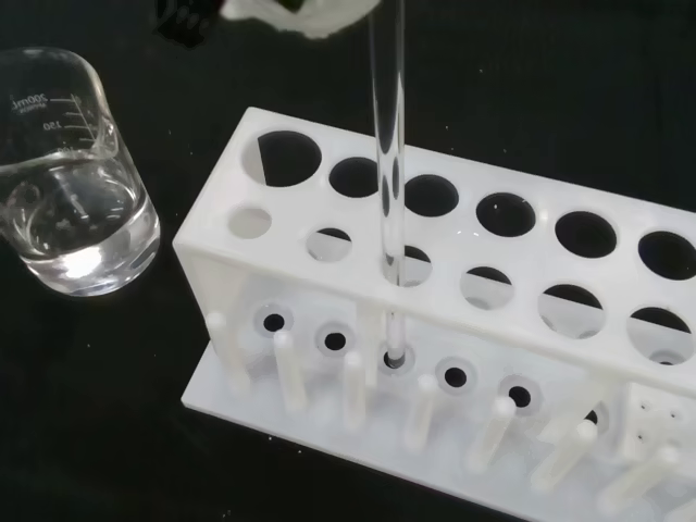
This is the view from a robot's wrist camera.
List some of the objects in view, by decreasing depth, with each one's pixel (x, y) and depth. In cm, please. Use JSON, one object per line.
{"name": "white test tube rack", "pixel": [534, 360], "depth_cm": 29.8}
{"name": "glass beaker", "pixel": [75, 206], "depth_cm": 27.1}

